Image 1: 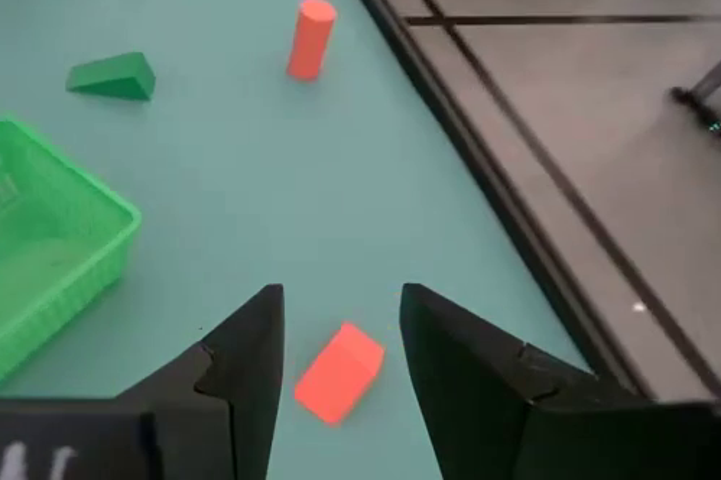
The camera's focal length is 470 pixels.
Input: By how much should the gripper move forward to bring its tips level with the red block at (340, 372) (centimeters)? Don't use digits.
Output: Eleven centimetres.
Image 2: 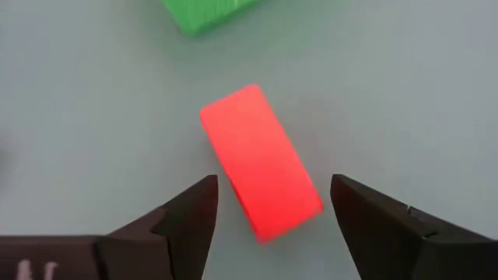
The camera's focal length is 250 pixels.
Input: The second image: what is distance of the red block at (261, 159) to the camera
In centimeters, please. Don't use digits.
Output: Ten centimetres.
